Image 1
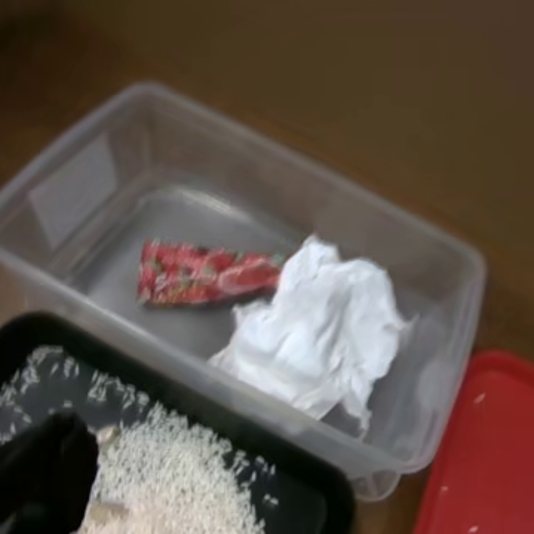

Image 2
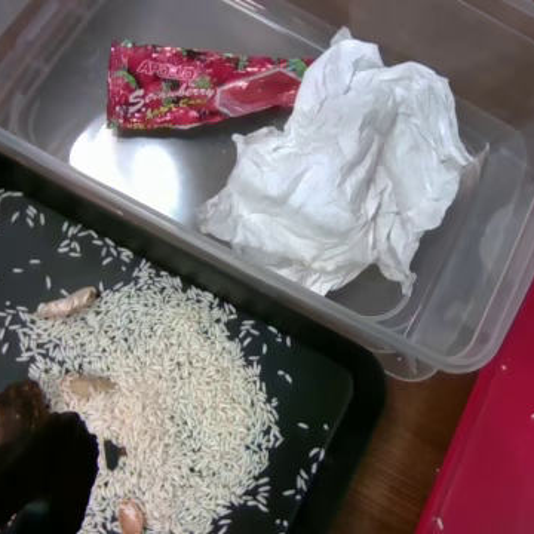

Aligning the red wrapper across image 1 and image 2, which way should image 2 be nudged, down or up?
Down.
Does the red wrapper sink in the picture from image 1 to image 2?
No.
